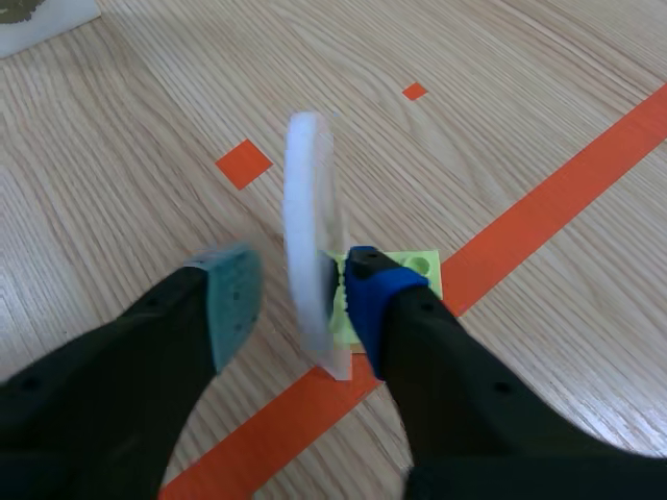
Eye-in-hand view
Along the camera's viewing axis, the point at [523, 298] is 16 centimetres out.
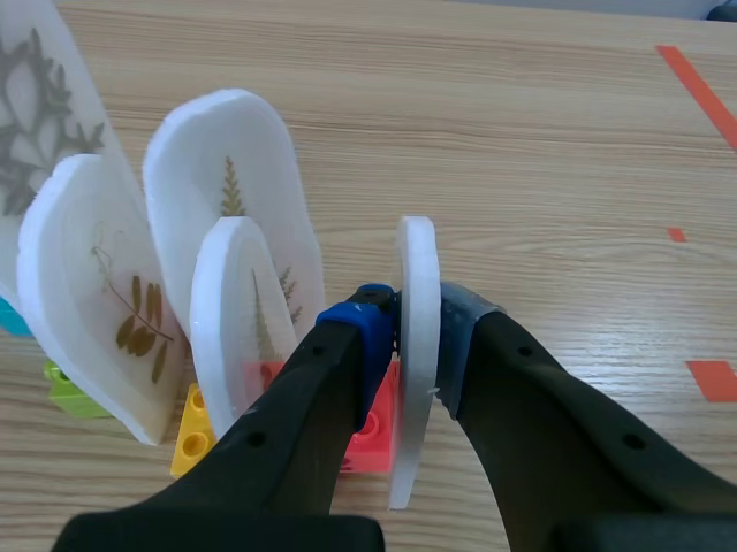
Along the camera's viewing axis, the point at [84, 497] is 15 centimetres out.
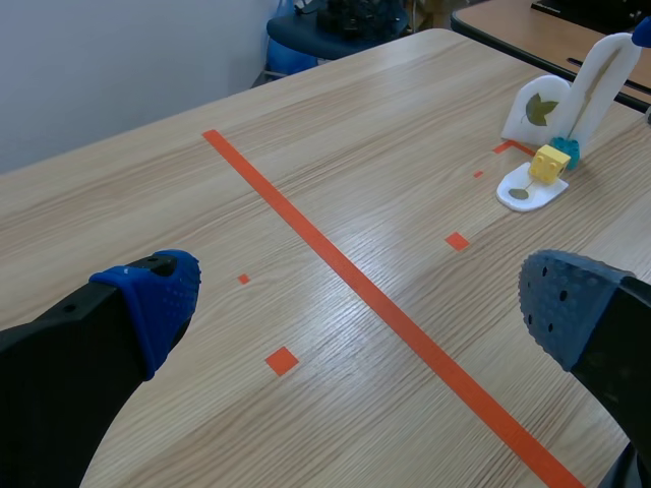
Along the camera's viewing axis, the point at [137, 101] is 113 centimetres out.
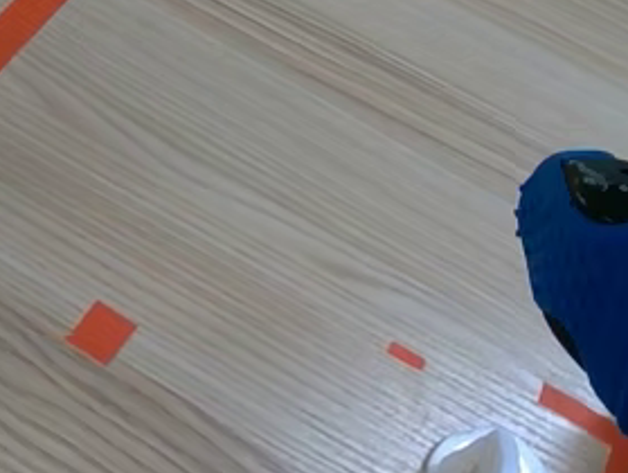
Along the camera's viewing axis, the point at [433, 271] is 38 centimetres out.
